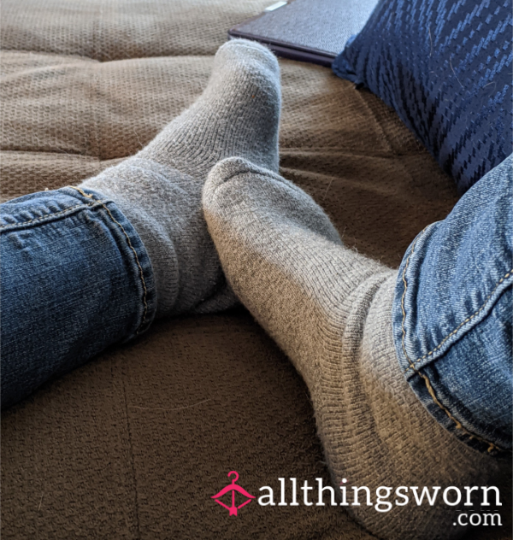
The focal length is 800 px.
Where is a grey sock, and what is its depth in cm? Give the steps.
Location: (185, 173)
Endpoints: (157, 314), (250, 43)
Size in the image = sqrt((250 - 157)^2 + (314 - 43)^2) = 287 px
Real size: about 24.0 cm
Depth = focal length * real size / size in the image = 800 * 24.0 / 287 = 66.9 cm
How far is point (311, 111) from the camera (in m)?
0.809
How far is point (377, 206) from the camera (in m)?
0.708
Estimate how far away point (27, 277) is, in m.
0.508
